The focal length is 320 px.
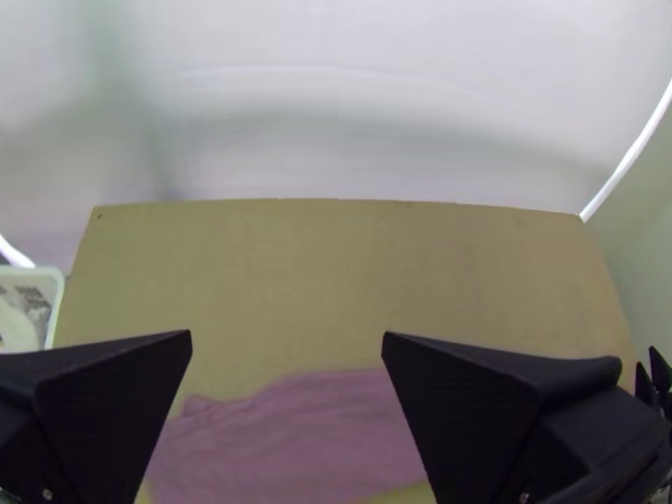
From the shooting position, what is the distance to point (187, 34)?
1.133ft

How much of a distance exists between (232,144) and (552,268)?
708 millimetres

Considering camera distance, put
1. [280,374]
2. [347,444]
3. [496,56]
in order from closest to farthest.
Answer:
1. [347,444]
2. [280,374]
3. [496,56]

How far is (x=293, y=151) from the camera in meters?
0.579

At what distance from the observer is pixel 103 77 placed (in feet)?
1.135

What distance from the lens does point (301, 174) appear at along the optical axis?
0.629 metres

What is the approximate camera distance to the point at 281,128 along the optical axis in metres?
0.529

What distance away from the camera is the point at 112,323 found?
37.7cm

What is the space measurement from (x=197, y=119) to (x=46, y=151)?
316 millimetres

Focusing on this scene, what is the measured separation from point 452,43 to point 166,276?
597 mm

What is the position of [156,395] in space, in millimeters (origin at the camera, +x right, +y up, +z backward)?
(-49, -40, -73)

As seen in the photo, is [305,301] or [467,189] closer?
[305,301]

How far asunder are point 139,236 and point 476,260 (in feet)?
1.975

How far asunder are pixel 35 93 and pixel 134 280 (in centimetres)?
37.8

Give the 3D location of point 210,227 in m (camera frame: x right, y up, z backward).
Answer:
(-0.206, 0.042, -0.504)

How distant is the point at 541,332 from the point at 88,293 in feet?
2.587

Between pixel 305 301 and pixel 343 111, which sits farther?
pixel 343 111

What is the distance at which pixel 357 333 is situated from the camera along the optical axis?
44.5cm

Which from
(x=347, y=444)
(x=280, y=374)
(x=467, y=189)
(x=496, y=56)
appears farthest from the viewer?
(x=467, y=189)

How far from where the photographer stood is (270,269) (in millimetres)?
479

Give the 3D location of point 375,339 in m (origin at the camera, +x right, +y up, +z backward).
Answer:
(0.058, -0.123, -0.445)

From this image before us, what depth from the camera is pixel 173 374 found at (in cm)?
8.4
